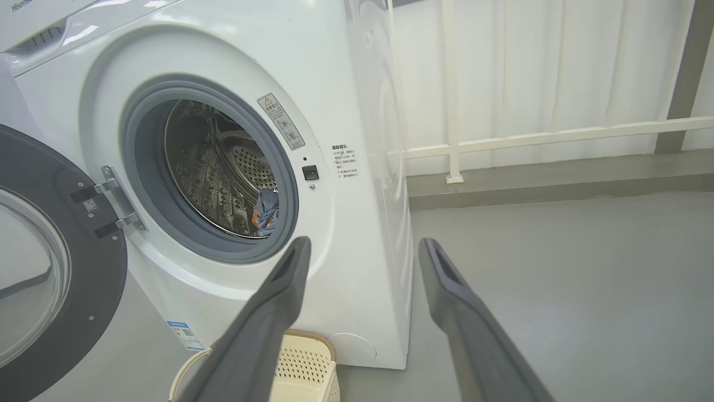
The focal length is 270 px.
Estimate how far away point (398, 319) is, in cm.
48.2
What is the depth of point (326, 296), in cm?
47.9
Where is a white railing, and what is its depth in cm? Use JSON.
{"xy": [608, 130], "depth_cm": 94.5}
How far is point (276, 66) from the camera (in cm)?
32.8
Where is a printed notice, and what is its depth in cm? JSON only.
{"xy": [271, 106], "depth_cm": 36.8}
